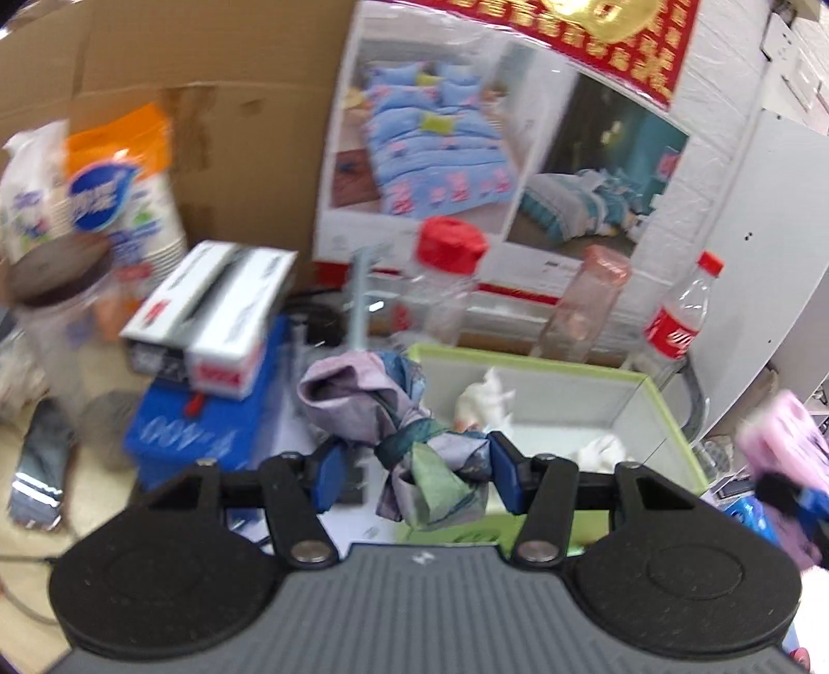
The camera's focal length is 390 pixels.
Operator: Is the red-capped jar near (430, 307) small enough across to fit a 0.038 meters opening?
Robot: No
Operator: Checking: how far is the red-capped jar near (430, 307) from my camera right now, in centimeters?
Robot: About 31.8 centimeters
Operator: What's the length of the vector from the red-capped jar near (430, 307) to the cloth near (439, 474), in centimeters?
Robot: About 21.2 centimeters
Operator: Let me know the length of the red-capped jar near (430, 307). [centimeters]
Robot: About 10.8 centimeters
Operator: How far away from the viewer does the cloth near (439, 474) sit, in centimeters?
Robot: About 11.9 centimeters
